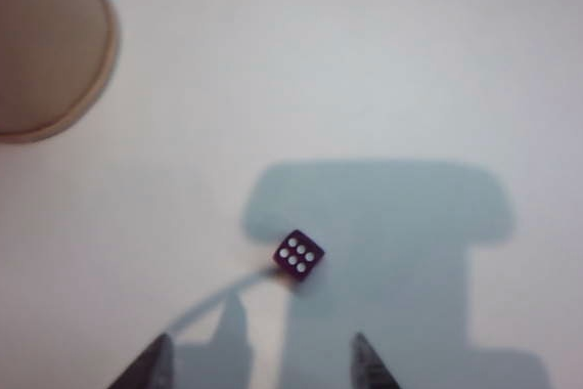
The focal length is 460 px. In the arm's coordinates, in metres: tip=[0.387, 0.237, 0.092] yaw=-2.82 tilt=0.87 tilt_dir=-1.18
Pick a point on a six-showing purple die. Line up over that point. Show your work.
Six-showing purple die: at (298, 255)
Spot straight below the gripper: (291, 323)
Gap right in the image ≈ 0.003 m
Gap up in the image ≈ 0.019 m
Image right, in the arm's axes = (cos(yaw), sin(yaw)) = (cos(-2.82), sin(-2.82)) = (-0.949, -0.316)
Image up, in the arm's axes = (-sin(yaw), cos(yaw)) = (0.316, -0.949)
Move = gap right * image right + gap up * image up = 0.003 * (-0.949, -0.316) + 0.019 * (0.316, -0.949) = (0.003, -0.019) m
New position = tip + move = (0.387, 0.237) + (0.003, -0.019) = (0.390, 0.218) m
Distance to move = sqrt(0.003^2 + (-0.019)^2) = 0.019 m
Lined up before moving (within 0.02 m)? 0.019 < 0.02, so yes
